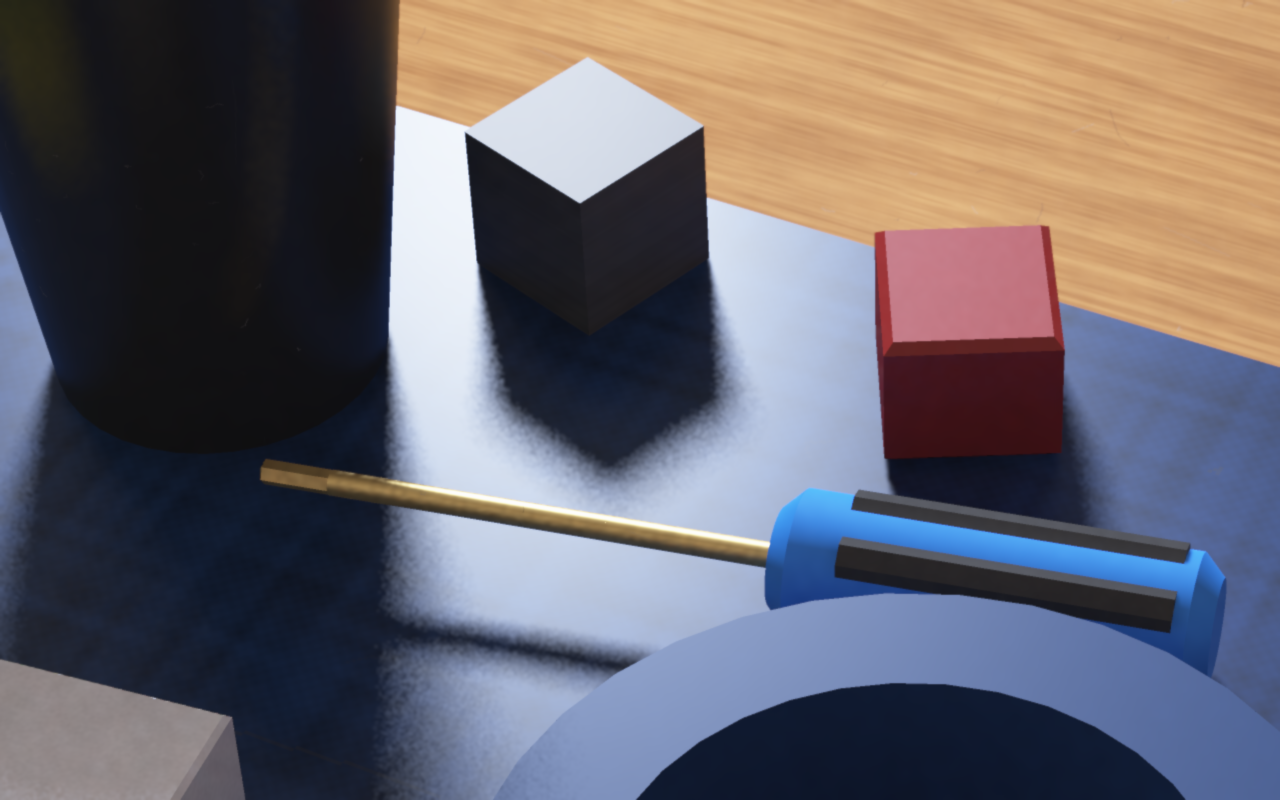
Question: How far does the camera sit from the cube at (588, 194)?
Answer: 22.4 inches

Question: Depth of point (137, 307) from the viewer?
Answer: 21.5 inches

Question: Checking: how far is point (625, 157) from my camera right now?
Answer: 22.7 inches

